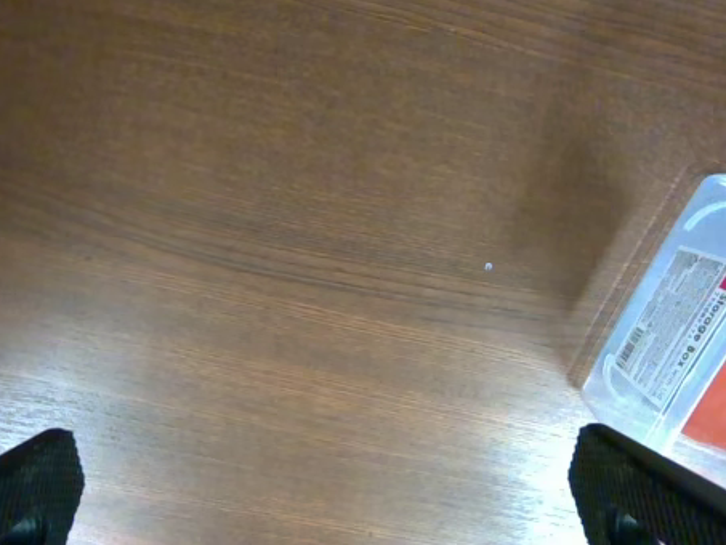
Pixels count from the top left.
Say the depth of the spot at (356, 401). 36 centimetres
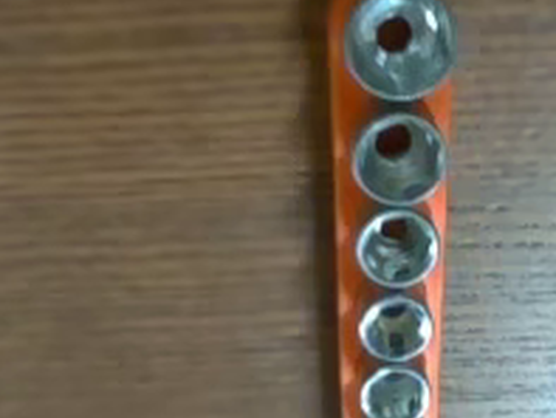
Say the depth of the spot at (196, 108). 15 centimetres
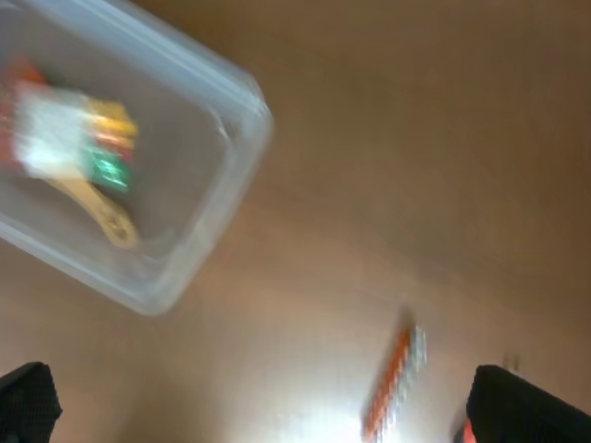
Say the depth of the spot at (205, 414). 42 centimetres
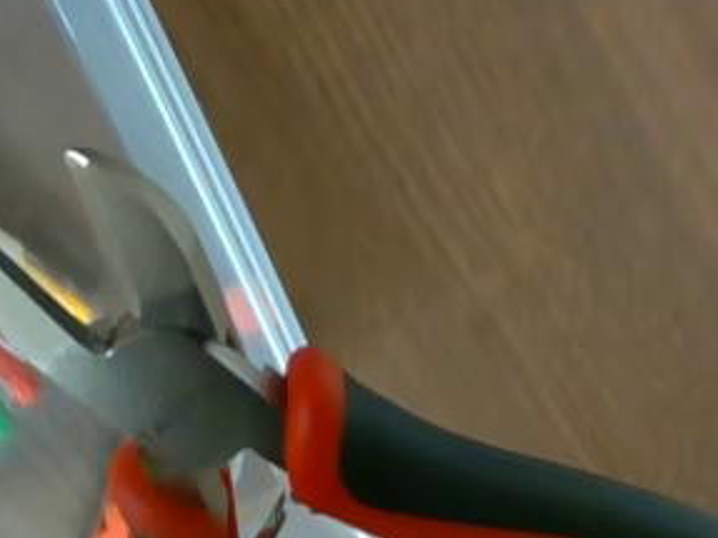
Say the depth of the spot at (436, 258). 33 centimetres
